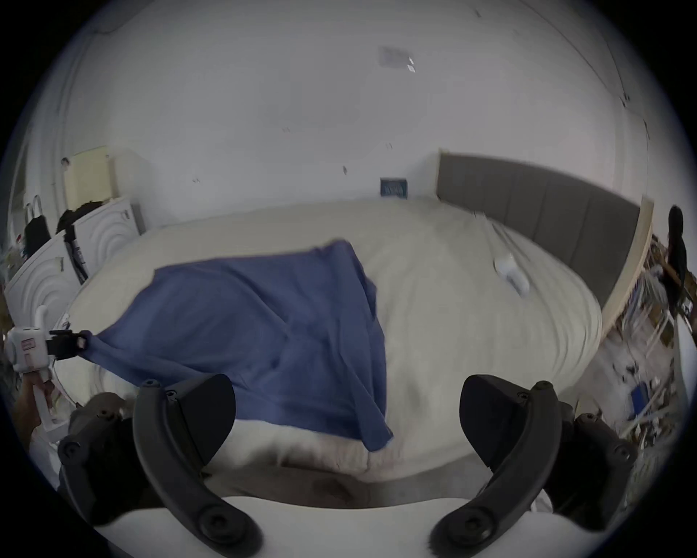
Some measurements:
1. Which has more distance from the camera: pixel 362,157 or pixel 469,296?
pixel 362,157
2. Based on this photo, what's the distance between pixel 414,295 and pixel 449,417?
0.221 metres
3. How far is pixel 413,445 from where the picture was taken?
0.166 metres
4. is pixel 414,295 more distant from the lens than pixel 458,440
yes
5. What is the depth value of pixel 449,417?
0.185 metres
